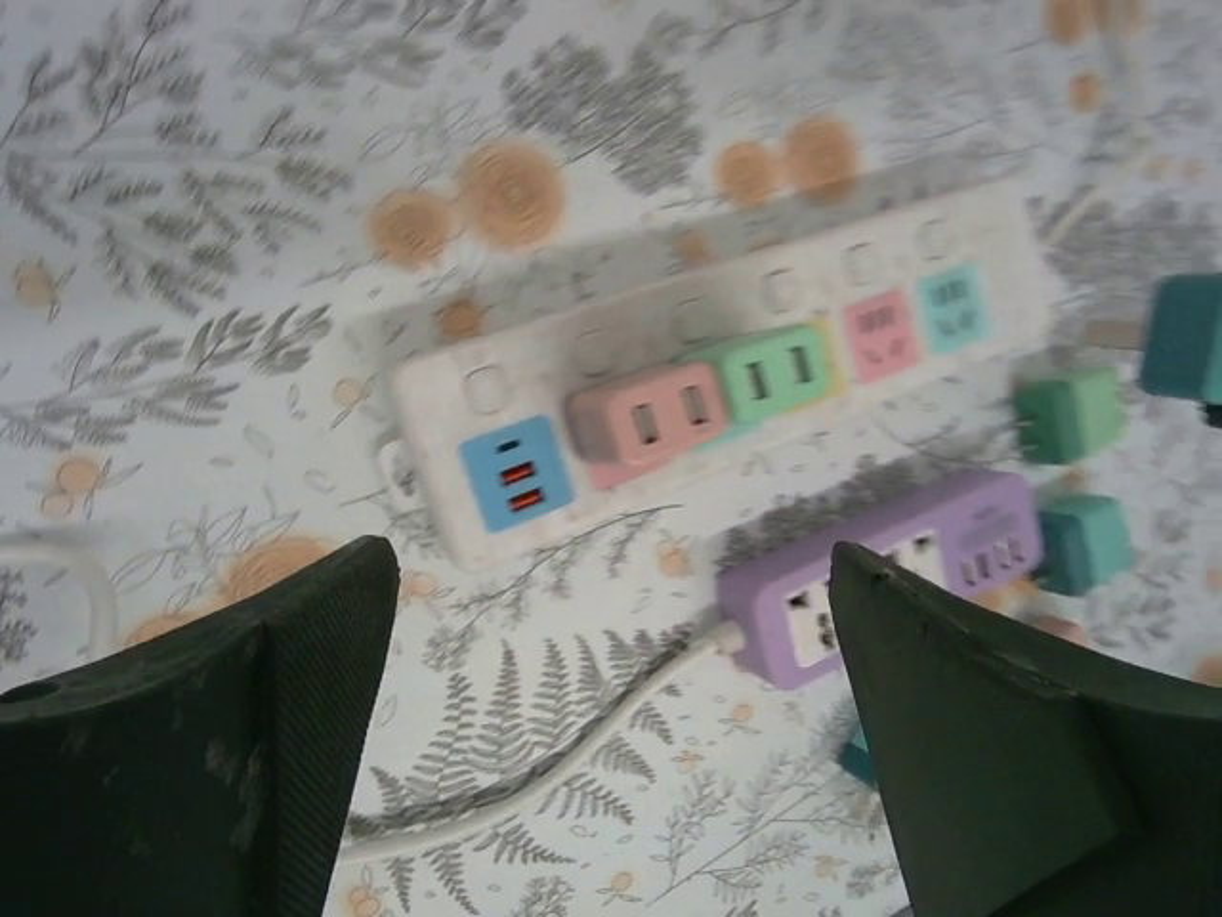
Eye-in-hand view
The white power strip located at 573,354 has a width of 7.4 cm.
The vector from the pink plug located at 650,411 to the green plug located at 779,373 has a length of 4.9 cm.
